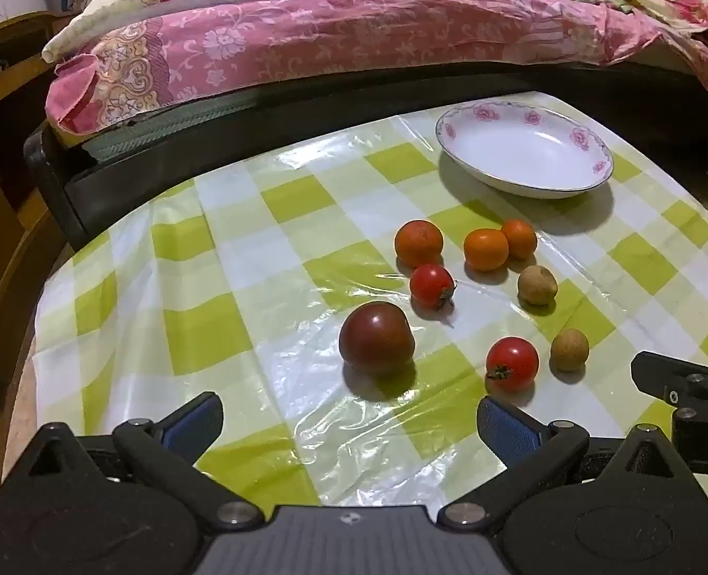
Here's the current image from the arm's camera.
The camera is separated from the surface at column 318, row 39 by 13.9 inches.
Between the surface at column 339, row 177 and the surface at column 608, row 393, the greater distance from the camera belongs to the surface at column 339, row 177.
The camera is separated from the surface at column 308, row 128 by 16.0 inches.
